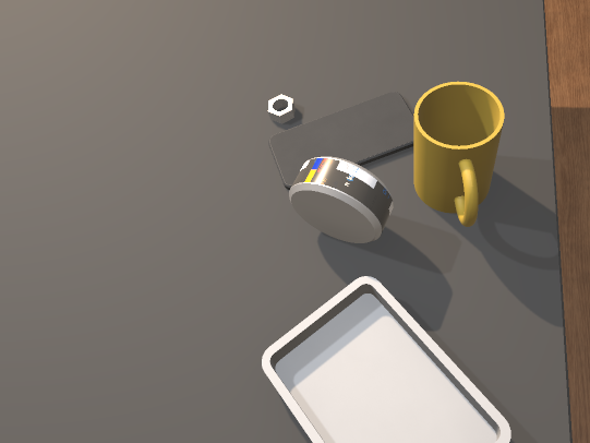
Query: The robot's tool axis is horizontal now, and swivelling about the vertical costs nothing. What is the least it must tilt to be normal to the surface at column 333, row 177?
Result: About 90 deg
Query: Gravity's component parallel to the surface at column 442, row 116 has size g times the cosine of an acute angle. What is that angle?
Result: About 0 deg
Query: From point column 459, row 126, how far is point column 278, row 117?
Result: About 18.5 centimeters
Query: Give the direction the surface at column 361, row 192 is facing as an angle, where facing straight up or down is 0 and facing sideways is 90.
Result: About 35 deg
